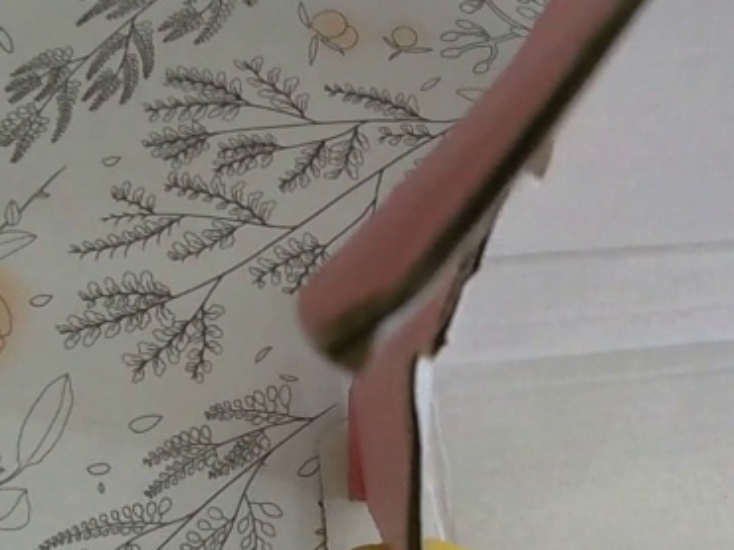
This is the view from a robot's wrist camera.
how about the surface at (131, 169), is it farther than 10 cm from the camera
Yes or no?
Yes.
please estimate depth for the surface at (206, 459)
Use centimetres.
16.5
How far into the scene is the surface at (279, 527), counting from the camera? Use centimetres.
16.2
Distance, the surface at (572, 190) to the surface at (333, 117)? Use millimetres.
65
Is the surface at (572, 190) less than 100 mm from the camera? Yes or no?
No.
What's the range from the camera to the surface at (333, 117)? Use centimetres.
19.9
